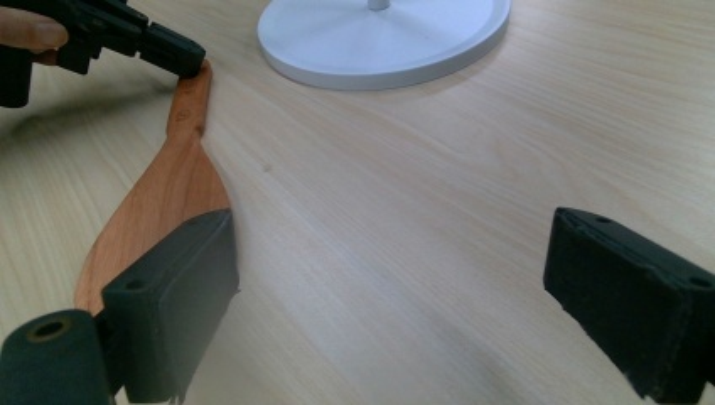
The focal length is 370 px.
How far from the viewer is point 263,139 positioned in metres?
0.228

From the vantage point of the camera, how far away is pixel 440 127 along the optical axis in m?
0.214

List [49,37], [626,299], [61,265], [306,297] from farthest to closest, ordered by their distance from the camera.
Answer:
[49,37]
[61,265]
[306,297]
[626,299]

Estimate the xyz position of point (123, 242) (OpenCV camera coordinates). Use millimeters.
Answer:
(-115, 19, 181)

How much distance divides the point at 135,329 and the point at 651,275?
9.1 centimetres

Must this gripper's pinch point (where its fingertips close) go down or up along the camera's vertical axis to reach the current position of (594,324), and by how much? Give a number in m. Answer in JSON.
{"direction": "down", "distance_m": 0.019}

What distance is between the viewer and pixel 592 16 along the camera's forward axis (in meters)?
0.267

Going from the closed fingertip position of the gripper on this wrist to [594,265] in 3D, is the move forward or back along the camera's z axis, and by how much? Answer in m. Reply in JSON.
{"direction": "back", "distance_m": 0.033}

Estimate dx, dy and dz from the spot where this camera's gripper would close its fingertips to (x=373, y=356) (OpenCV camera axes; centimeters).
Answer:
(-0.2, 5.0, 2.7)

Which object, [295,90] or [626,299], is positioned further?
[295,90]

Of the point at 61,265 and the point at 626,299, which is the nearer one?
the point at 626,299

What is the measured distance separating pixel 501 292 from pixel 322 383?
7.9cm

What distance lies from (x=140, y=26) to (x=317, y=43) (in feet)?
0.401

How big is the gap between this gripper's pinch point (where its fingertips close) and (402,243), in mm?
58

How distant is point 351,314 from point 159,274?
0.098 m

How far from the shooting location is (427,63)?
0.237 meters

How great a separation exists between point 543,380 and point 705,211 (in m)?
0.109

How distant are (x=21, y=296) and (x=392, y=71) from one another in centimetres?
23.5

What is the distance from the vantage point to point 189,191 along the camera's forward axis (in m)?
0.198

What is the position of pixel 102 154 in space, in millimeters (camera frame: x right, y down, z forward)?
(-167, -32, 239)

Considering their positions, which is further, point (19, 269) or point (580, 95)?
point (580, 95)

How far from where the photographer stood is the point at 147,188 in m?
0.203

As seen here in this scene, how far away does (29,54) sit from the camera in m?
0.227

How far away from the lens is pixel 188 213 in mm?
188

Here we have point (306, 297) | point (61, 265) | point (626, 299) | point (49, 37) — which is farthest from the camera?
point (49, 37)

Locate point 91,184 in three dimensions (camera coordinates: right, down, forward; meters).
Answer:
(-0.161, -0.011, 0.222)

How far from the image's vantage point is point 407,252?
16.5 cm
